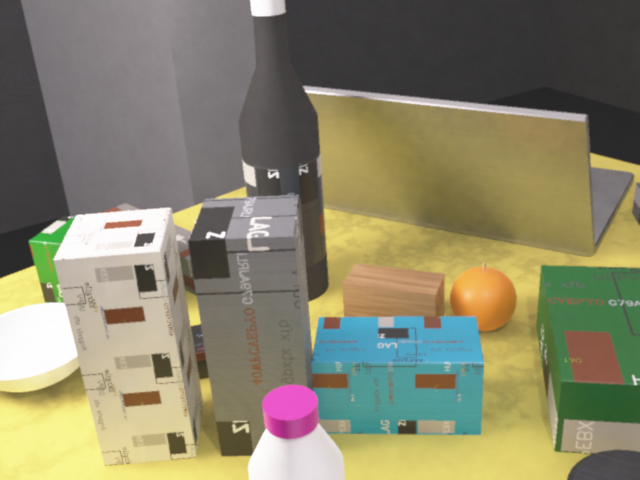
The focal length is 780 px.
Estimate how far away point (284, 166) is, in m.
0.72
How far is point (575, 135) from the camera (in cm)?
69.1
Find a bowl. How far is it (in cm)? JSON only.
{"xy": [35, 347], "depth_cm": 74.3}
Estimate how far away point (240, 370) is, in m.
0.56
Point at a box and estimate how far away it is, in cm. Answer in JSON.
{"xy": [251, 308], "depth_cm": 53.7}
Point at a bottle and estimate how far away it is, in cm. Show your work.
Location: (284, 137)
Edges: (242, 154), (319, 147)
Span in the image = √((319 − 242)² + (154 − 147)²) = 77 px
Real span ≈ 7.4 cm
Depth = focal length × real span ÷ span in the image = 780 × 7.4 ÷ 77 = 75.0 cm
